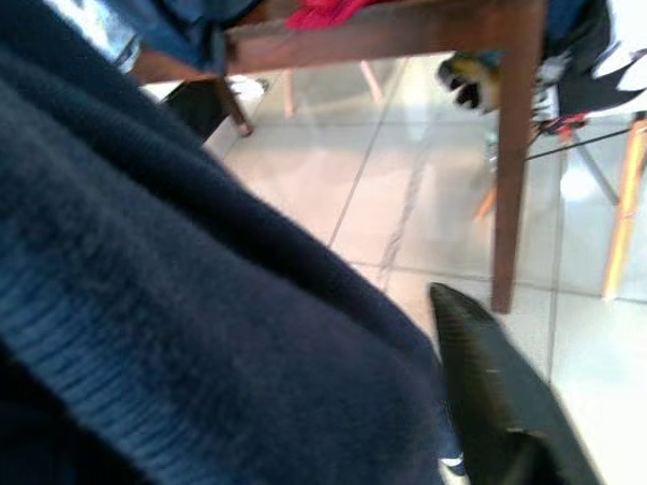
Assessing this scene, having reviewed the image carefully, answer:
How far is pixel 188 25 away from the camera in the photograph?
58.8cm

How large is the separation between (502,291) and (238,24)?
25.90 inches

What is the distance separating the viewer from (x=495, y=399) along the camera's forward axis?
2.82 inches

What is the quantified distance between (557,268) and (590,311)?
0.395 feet

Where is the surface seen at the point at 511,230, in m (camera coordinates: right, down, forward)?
(0.319, -0.022, 0.737)

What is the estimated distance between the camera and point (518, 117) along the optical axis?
560mm

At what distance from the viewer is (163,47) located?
0.60 m

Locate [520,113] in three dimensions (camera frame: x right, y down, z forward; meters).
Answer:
(0.253, -0.166, 0.554)

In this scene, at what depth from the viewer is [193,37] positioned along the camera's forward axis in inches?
23.33

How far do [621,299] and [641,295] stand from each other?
0.04m

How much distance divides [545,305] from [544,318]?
30mm

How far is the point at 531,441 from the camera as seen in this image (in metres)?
0.06

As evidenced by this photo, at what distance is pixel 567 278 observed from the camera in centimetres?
97.4

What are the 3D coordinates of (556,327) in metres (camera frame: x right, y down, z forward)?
(0.494, 0.181, 0.919)

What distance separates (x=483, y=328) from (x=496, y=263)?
2.538ft

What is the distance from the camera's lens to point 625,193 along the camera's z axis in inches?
37.29

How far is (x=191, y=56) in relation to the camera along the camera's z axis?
24.16 inches
